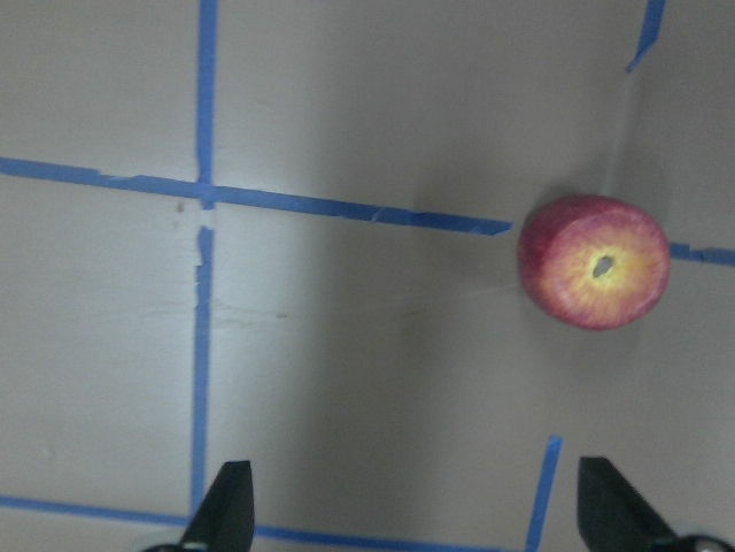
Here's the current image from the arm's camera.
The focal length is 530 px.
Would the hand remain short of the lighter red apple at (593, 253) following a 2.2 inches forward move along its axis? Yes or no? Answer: yes
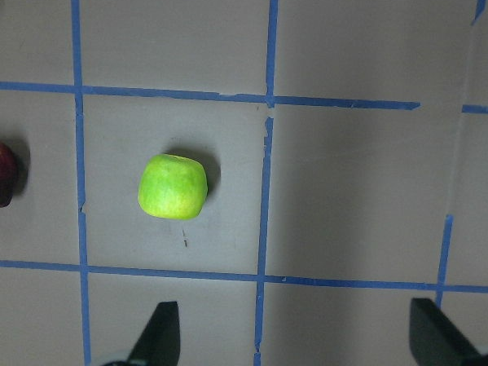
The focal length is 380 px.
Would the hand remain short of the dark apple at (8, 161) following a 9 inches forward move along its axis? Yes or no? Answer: yes
